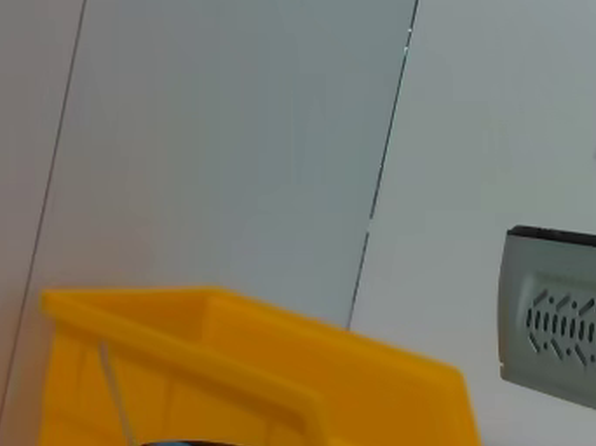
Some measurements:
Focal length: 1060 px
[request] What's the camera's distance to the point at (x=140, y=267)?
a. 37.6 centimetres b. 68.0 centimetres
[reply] b
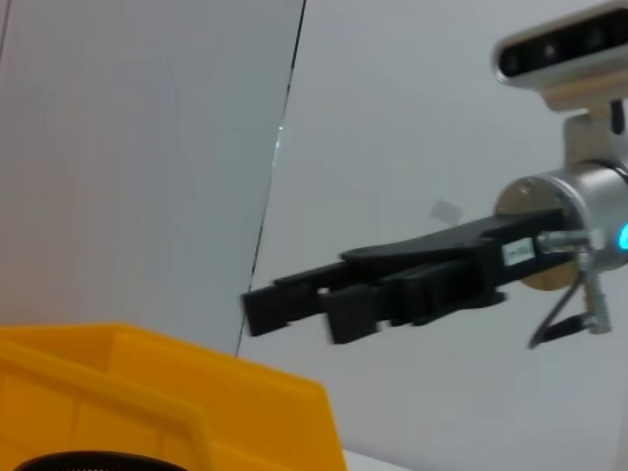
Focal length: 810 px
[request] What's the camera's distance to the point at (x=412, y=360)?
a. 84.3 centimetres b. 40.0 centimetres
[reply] a
